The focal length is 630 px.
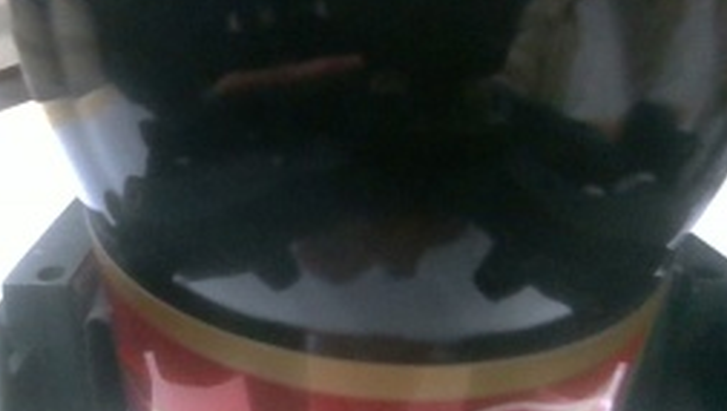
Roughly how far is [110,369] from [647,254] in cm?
6.1

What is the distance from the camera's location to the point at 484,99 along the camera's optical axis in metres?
0.048

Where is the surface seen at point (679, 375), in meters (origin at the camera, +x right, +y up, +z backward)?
(0.037, -0.020, -0.080)

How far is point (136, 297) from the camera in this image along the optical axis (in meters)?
0.062

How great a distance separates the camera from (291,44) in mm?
46

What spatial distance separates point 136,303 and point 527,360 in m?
0.039

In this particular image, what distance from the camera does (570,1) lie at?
46mm

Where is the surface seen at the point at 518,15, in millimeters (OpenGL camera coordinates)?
(11, 14, -46)

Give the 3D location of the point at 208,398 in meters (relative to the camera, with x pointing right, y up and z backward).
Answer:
(-0.016, -0.020, -0.064)

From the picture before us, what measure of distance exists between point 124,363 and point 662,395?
64 millimetres

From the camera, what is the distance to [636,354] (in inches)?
2.83

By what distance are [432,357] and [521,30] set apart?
3.1cm

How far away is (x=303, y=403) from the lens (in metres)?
0.061

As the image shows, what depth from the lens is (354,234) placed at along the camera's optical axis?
53mm

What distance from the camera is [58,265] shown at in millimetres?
71

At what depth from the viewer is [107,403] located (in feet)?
0.251
